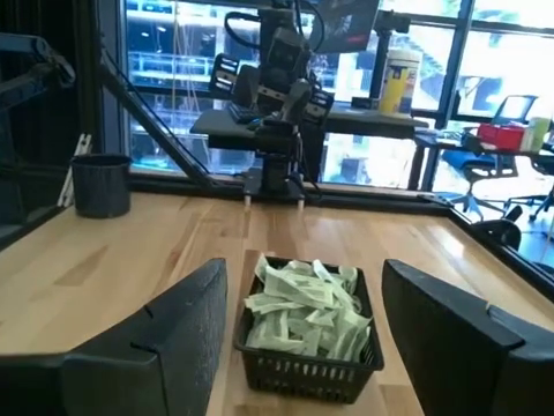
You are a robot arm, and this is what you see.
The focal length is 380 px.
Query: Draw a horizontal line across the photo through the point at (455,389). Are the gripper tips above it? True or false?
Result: True
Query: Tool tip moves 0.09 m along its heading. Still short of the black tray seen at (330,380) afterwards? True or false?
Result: True
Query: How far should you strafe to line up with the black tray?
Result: Right 0.034 m
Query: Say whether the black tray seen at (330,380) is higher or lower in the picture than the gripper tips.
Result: Lower
